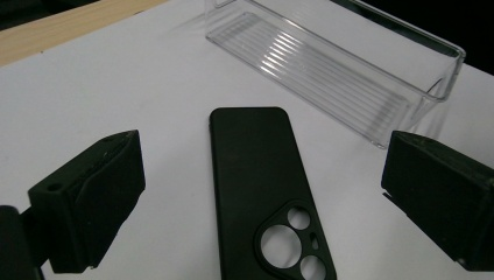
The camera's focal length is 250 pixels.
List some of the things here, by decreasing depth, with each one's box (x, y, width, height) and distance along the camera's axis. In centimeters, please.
- clear plastic tray: [206, 0, 259, 148]; 21.2 cm
- black phone case: [210, 107, 127, 173]; 20.8 cm

